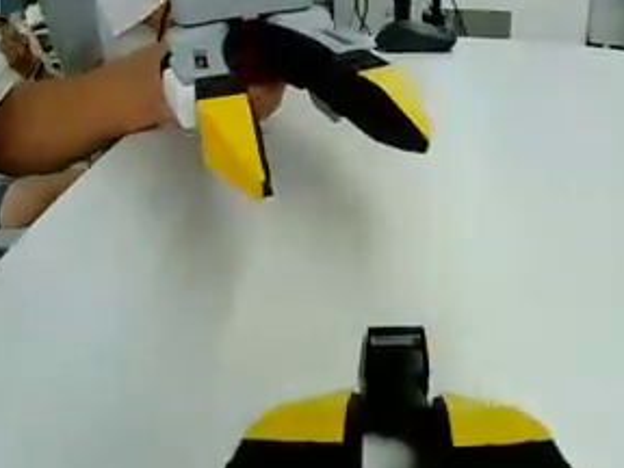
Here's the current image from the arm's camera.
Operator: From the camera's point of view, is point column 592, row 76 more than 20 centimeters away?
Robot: yes
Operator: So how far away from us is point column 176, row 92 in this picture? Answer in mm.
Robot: It's 204 millimeters away.
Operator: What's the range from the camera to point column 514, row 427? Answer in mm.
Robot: About 91 millimeters from the camera.
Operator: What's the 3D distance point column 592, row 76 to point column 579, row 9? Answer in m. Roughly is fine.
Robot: Around 1.74 meters, point to point.
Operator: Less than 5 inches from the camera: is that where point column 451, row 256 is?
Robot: no
